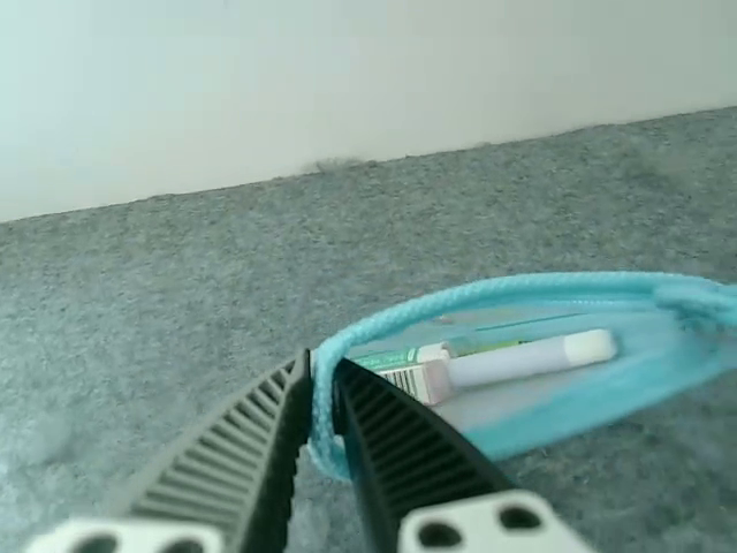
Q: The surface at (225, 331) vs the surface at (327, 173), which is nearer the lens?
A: The surface at (225, 331).
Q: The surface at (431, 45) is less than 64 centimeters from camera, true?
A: Yes.
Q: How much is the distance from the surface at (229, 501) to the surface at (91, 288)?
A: 38.9 centimeters.
